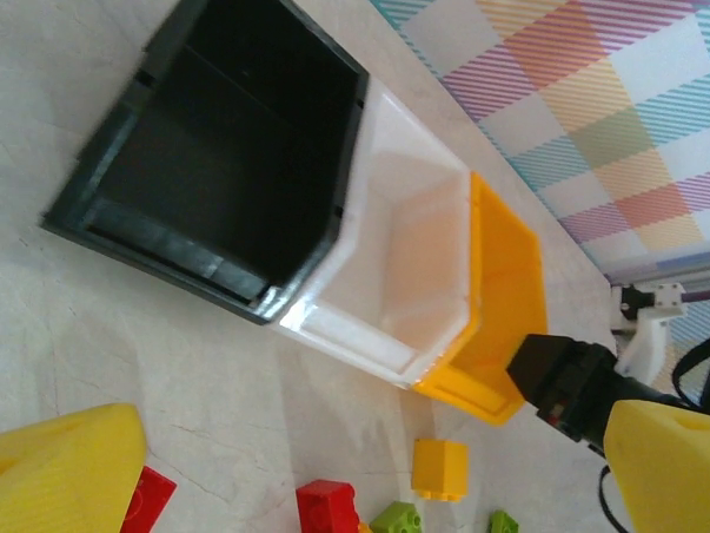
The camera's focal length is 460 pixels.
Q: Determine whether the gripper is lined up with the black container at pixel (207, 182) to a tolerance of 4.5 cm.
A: no
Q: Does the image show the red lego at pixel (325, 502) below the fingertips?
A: Yes.
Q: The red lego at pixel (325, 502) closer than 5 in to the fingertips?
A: no
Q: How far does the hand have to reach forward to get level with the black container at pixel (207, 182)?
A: Approximately 22 cm.
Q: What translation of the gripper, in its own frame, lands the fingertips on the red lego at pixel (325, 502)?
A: Left by 3 cm, down by 18 cm, forward by 11 cm.
